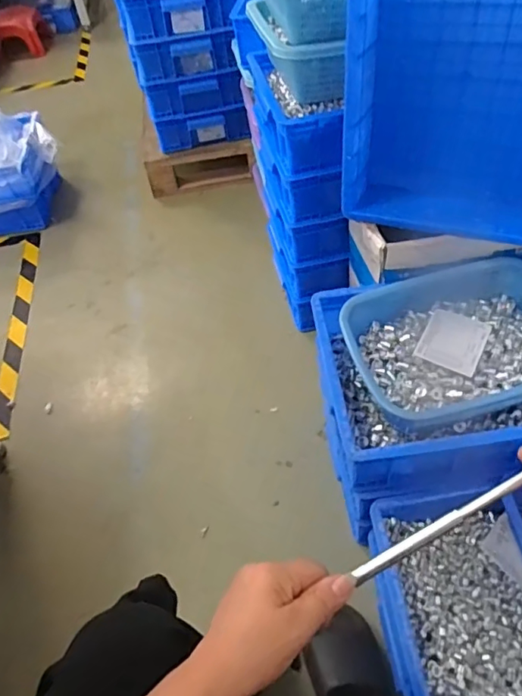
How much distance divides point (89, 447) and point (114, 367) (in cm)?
20.0

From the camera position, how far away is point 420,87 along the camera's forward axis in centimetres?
77.7

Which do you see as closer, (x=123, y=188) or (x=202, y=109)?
(x=202, y=109)

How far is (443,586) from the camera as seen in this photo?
0.724 meters

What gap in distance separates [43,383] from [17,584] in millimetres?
427

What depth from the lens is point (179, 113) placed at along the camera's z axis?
4.923 ft

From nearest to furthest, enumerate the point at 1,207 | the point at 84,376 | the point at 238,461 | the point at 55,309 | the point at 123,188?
the point at 238,461, the point at 84,376, the point at 55,309, the point at 1,207, the point at 123,188

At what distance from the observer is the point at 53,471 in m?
1.078

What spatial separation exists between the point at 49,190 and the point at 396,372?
1342 mm

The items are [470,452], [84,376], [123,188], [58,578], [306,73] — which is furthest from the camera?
[123,188]

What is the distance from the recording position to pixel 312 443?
105.1 centimetres

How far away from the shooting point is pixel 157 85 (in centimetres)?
143.1

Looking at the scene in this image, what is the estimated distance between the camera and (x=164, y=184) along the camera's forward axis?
5.246 ft

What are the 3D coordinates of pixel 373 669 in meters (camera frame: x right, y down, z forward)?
(0.157, 0.444, 0.741)

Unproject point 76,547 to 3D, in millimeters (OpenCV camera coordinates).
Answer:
(-328, 354, 971)

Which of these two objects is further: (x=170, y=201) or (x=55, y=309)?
(x=170, y=201)

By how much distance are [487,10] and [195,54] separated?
0.917 metres

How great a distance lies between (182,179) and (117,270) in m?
0.384

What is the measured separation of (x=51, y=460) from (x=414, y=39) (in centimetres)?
100.4

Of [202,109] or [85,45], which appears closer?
[202,109]

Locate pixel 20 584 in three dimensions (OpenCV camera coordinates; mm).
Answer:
(-411, 402, 938)

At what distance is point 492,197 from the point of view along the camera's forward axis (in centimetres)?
79.9

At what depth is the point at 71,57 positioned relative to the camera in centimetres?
232.2
